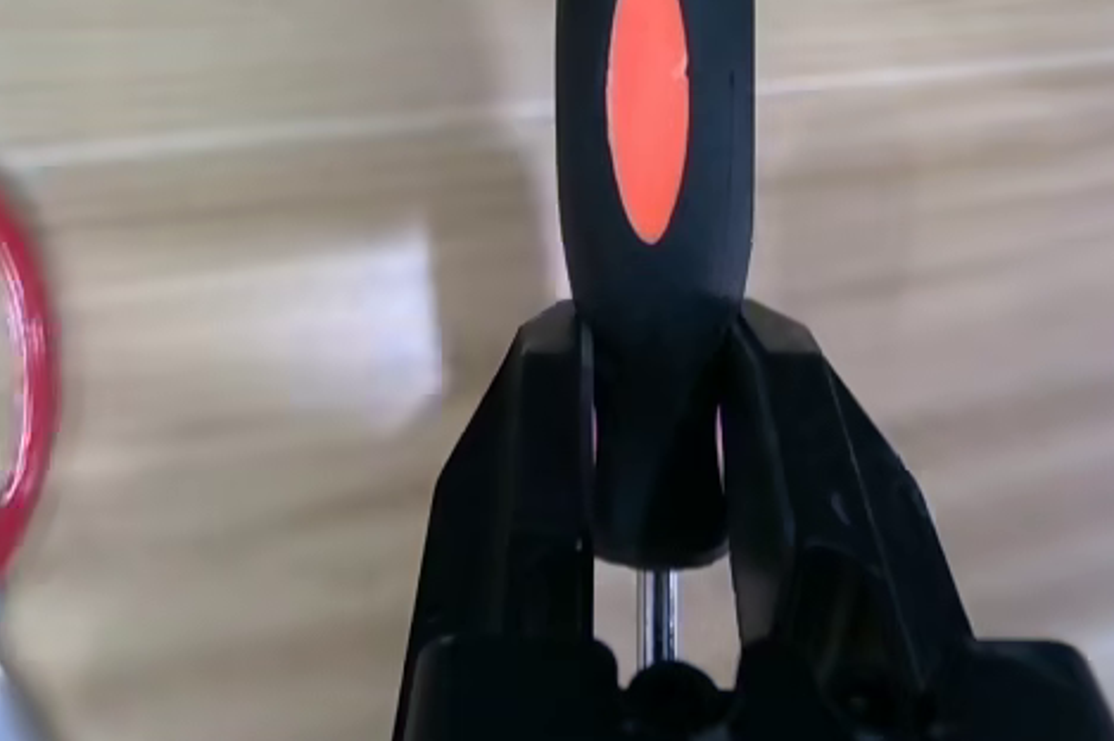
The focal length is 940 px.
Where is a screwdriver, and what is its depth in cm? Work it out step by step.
Position in the image: (656, 186)
Endpoints: (566, 249), (749, 249)
Size in pixels = 749 - 566 = 183 px
Physical size ≈ 2.3 cm
Depth = focal length · physical size / size in pixels = 940 · 2.3 / 183 = 11.8 cm
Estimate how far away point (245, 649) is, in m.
0.174
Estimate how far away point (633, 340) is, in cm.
11.7
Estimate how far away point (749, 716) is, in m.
0.061
